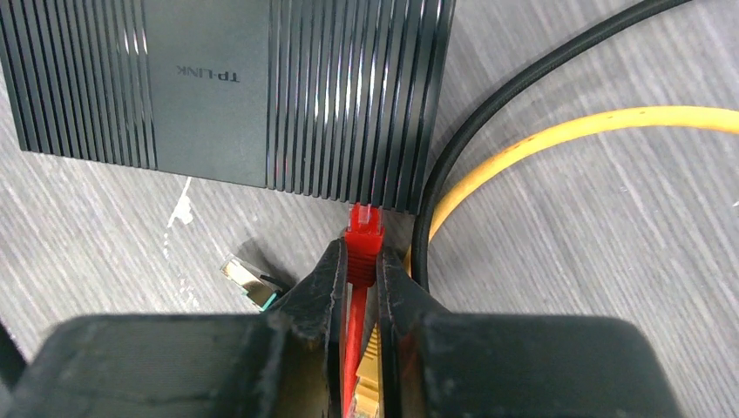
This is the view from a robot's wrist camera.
Question: Depth comparison between pixel (633, 205) and pixel (50, 349): which is farther? Answer in a sentence.
Answer: Pixel (633, 205) is the more distant one.

Question: How far is pixel (633, 205) away from pixel (343, 159) in metres? No need to be exact. Answer in a sentence.
Answer: It comes to 0.11 m.

Question: Estimate depth: pixel (622, 201). Use metres. No need to be exact. Answer in a sentence.
Answer: It's 0.14 m away.

Question: So how far away from us is pixel (517, 38) in this picture in metres? No need to be exact. Tell me briefly.
Answer: Looks like 0.14 m.

Question: Depth reading at pixel (343, 159) in metres? No need to be exact. Tell me briefly.
Answer: Maybe 0.12 m.

Question: distance camera pixel (222, 283)
Use metres. No need to be exact. Tell me briefly.
Answer: Close to 0.16 m.

Question: Work out how far pixel (518, 205) is from the camera's viewpoint. Use metres. No need to be exact. Tell me briefly.
Answer: 0.15 m, roughly.

